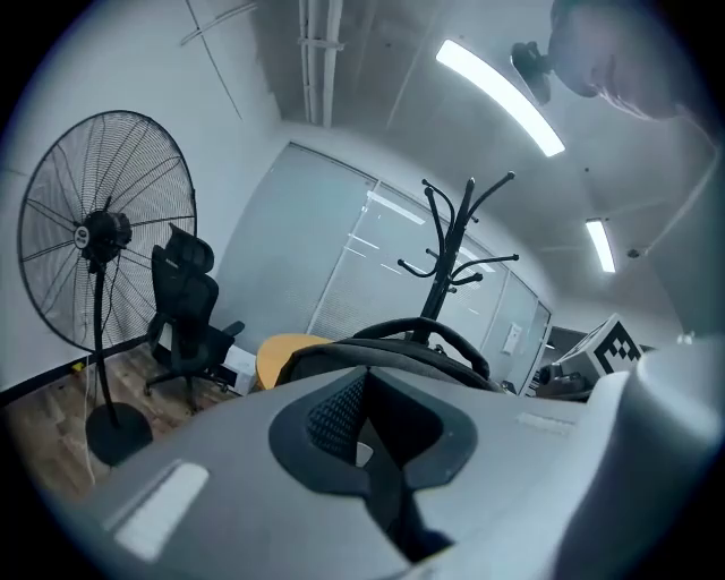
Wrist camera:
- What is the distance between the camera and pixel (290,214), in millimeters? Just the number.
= 1505
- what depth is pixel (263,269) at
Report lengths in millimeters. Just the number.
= 1474
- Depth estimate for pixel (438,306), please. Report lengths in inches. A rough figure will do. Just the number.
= 18
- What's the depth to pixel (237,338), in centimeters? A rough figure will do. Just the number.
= 144
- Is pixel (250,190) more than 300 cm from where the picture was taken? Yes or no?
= No.
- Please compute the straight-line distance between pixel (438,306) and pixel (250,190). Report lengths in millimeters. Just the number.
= 1921
